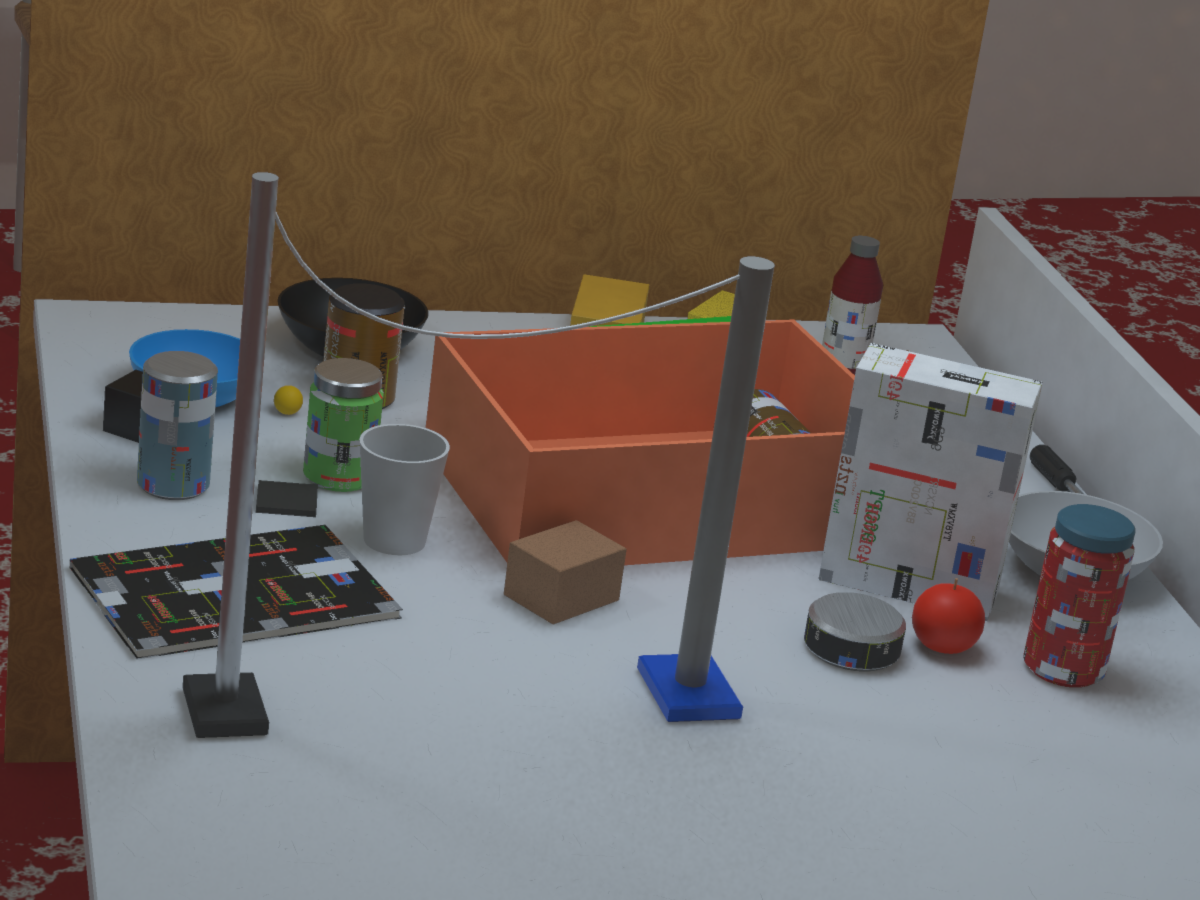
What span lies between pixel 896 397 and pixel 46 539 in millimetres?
1105

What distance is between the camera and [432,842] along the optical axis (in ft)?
6.470

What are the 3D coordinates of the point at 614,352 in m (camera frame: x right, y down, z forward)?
(0.014, -0.095, 2.613)

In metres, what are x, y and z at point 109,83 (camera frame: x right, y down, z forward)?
(-0.510, -0.381, 2.782)

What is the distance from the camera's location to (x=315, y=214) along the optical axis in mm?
2897

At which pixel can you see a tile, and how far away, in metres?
[287, 498], 2.435 metres

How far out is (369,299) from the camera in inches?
102.98

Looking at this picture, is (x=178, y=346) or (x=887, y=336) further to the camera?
(x=887, y=336)

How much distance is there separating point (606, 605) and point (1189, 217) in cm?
340.7

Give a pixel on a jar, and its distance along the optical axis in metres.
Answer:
(1080, 595), 2.266 metres

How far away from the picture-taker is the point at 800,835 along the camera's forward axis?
2.043 metres

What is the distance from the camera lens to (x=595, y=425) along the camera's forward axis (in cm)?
264.2

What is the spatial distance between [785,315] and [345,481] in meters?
0.784

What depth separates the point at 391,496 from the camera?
2.343 metres

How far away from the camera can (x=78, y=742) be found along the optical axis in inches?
80.26

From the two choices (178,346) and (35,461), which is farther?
(35,461)

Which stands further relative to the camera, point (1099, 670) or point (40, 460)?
point (40, 460)

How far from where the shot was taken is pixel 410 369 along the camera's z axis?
2749 millimetres

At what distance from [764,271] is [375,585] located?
1.578 feet
